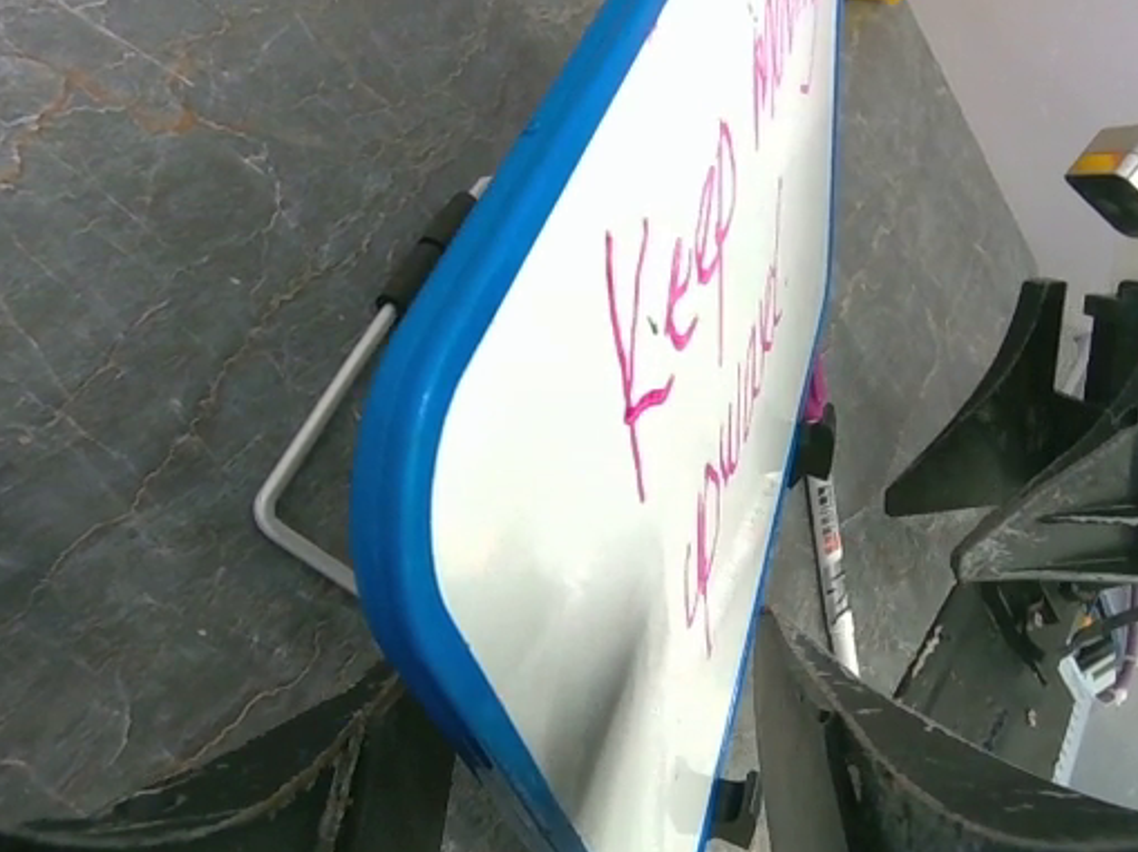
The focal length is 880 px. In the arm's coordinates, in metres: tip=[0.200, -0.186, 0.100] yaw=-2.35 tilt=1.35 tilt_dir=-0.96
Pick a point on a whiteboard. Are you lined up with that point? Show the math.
Whiteboard: pixel (586, 399)
Going straight down, the gripper lands at: (603, 639)
Gap right in the image ~ -0.034 m
Gap up in the image ~ 0.016 m
Image right, in the arm's axes = (cos(yaw), sin(yaw)) = (cos(-2.35), sin(-2.35)) = (-0.703, -0.711)
Image up, in the arm's axes = (-sin(yaw), cos(yaw)) = (0.711, -0.703)
Move = gap right * image right + gap up * image up = -0.034 * (-0.703, -0.711) + 0.016 * (0.711, -0.703) = (0.035, 0.013) m
Goal = tip + move = (0.200, -0.186) + (0.035, 0.013) = (0.235, -0.173) m
Length of the move = sqrt(0.035**2 + 0.013**2) = 0.037 m
Lined up (within 0.02 m)? 0.037 >= 0.02, so no
